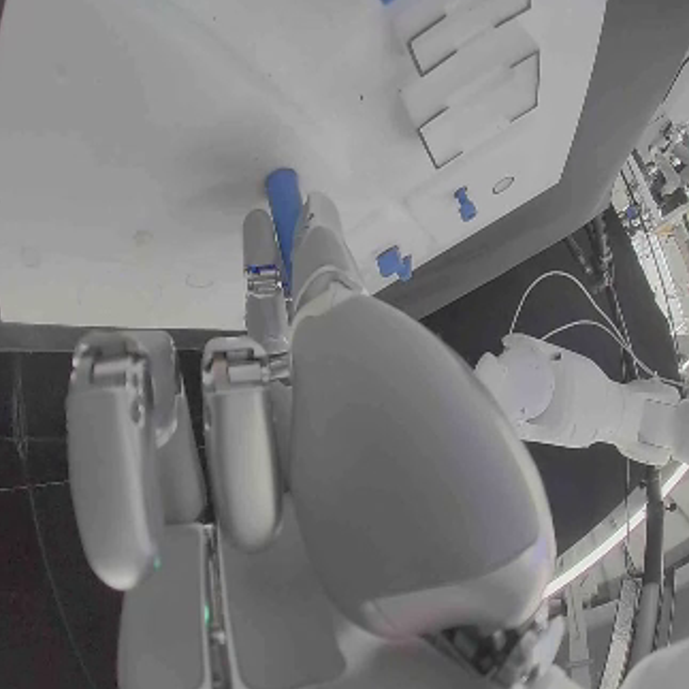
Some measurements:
Not the pixel distance, the real one: how far is the spot at pixel x=423, y=158 from the spot at pixel x=459, y=254, in mm? Leave out the unit. 254
Not the pixel distance, the real one: how far is the spot at pixel x=350, y=203 from the spot at pixel x=286, y=218, in mm? Leave out the unit. 74
Not the pixel distance, the real one: how far is the spot at pixel x=468, y=175 from the spot at pixel x=391, y=257, in mm? Leave out the unit. 92
please estimate depth for the spot at pixel x=286, y=218
Measure in mm. Leave out the unit. 120
Check if the spot at pixel x=150, y=139 is closer to camera than the spot at pixel x=459, y=254. Return a boolean. true
What's the distance from my viewpoint to the spot at pixel x=468, y=175, in mm? Leave out the unit. 189
Tell me how far into the scene the spot at pixel x=391, y=257 sits, measured from the camera. Measure in mm. Leave out the unit. 257
The spot at pixel x=423, y=158: less than 300 mm from camera? Return a boolean. true
